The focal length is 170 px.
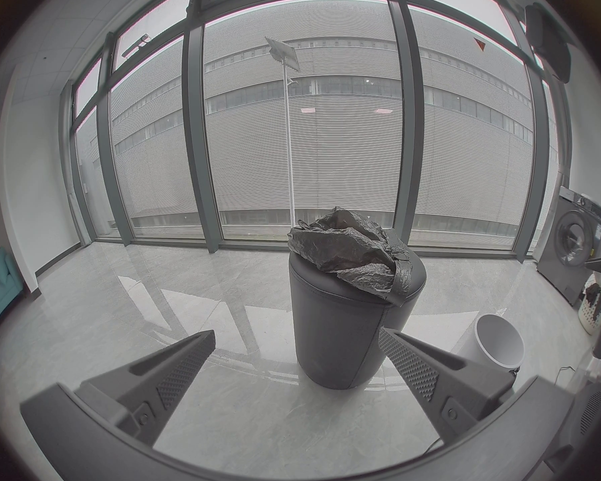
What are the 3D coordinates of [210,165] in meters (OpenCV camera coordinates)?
(-0.662, -0.557, 1.133)

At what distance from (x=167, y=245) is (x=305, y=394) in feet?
5.527

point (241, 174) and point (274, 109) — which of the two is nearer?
point (274, 109)

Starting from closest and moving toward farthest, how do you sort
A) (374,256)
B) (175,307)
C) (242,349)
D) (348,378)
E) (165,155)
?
(374,256) < (348,378) < (242,349) < (175,307) < (165,155)

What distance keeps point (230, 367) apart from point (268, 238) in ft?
3.072

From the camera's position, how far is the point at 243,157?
3.556 feet

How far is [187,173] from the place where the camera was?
1.176 m

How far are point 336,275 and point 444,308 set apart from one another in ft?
2.732

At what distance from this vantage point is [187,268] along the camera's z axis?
3.551 feet

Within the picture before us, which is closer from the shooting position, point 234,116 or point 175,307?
point 175,307

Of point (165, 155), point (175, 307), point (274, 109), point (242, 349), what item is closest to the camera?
point (242, 349)

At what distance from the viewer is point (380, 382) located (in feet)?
1.491

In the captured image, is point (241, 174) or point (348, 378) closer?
point (348, 378)

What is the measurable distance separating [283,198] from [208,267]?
0.704m

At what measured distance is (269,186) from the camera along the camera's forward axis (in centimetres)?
115.3

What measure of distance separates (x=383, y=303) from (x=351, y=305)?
0.180 ft

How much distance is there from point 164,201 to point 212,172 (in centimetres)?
63.1

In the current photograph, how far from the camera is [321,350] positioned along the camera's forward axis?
366 millimetres

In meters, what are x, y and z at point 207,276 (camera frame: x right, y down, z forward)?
(-0.584, 0.227, 0.997)

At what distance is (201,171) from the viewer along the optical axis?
1.088 meters

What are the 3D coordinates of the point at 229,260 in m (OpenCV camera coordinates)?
(-0.504, 0.140, 1.169)

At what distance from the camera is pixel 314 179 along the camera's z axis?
109.8 cm

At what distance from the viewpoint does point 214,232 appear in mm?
1266
